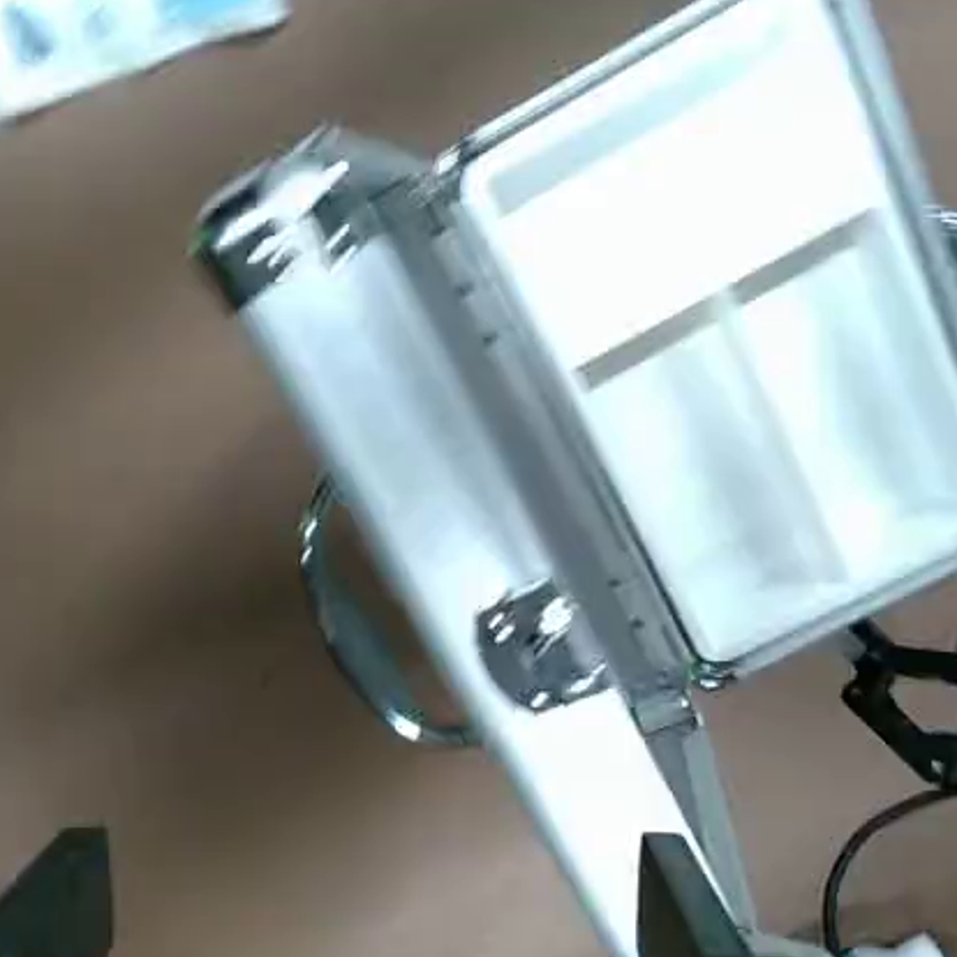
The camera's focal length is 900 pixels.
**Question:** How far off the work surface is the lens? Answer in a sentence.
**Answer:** The camera is at 47.3 centimeters.

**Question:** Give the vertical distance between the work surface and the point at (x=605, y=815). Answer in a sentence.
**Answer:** It's 27.0 centimeters up.

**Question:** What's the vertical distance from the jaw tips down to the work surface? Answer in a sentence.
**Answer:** The drop is 33.8 centimeters.

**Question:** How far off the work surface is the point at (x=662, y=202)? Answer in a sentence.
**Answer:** It's 10.3 centimeters up.

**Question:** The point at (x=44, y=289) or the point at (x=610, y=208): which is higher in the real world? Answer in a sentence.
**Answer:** It's the point at (x=610, y=208).

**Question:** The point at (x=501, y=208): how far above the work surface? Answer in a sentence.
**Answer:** Its height is 10.9 centimeters.

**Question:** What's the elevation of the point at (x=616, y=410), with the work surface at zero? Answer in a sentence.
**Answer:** Its height is 10.6 centimeters.

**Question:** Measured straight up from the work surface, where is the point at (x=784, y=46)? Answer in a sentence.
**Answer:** It's 10.9 centimeters up.

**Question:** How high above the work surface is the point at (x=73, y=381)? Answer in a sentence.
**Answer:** Its height is 0.0 centimeters.

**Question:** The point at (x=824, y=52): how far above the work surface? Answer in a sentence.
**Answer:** Its height is 11.2 centimeters.

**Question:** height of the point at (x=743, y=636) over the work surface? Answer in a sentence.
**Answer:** It's 11.2 centimeters up.

